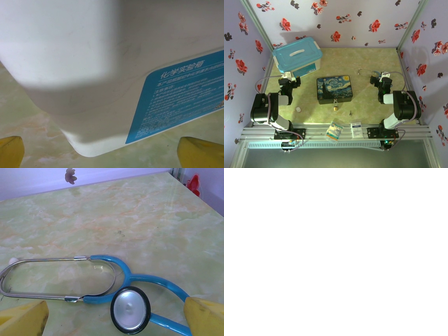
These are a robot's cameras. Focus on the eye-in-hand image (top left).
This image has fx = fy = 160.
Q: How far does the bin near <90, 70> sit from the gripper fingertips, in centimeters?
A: approximately 5.0 centimeters
